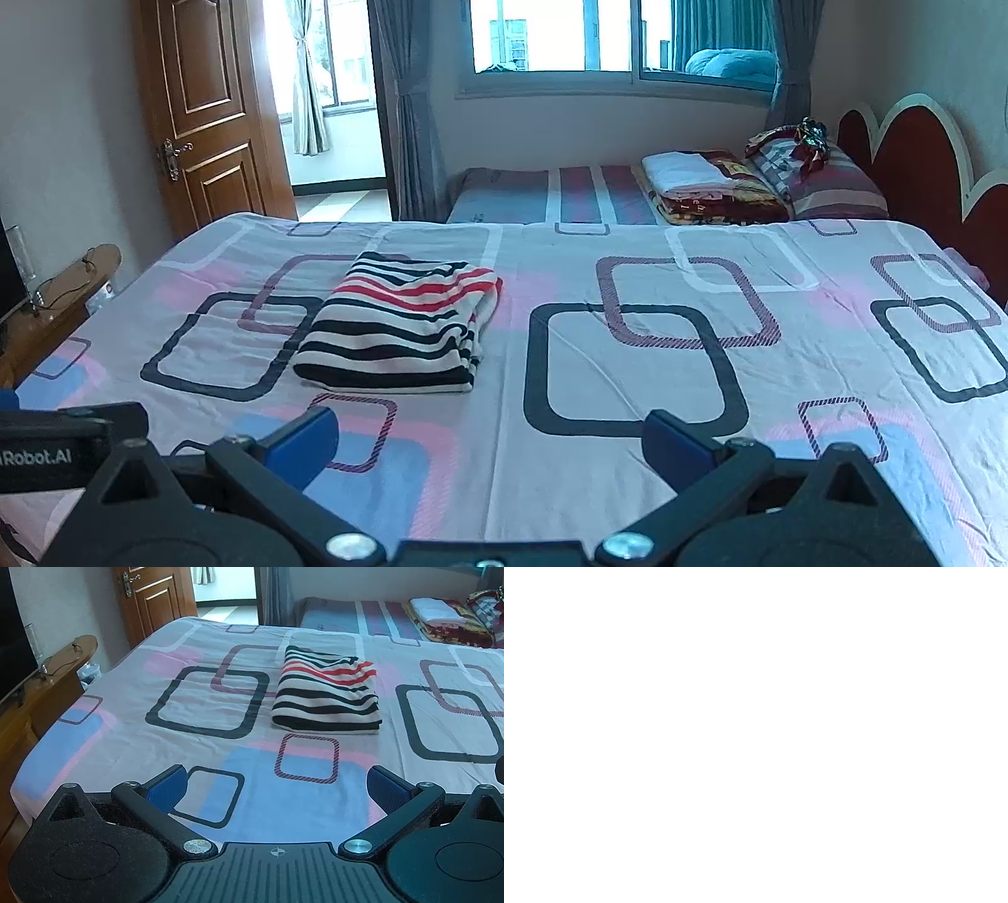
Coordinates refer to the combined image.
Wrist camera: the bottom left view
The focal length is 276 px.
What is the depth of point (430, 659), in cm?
77.1
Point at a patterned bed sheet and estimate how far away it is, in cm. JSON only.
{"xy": [205, 742], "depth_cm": 54.3}
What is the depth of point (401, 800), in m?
0.104
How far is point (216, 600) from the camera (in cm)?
360.6
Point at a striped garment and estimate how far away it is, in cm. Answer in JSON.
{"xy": [327, 692], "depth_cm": 57.7}
